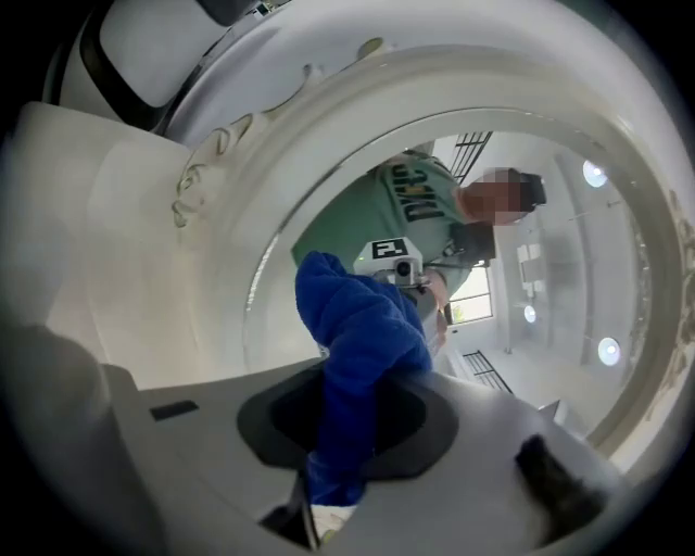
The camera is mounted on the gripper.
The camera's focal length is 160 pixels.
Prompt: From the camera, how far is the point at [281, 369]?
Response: 7.9 cm

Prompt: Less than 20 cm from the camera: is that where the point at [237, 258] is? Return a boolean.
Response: true

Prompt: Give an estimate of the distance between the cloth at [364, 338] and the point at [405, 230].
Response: 52.1 cm

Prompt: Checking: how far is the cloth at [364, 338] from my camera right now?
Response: 8.1 cm

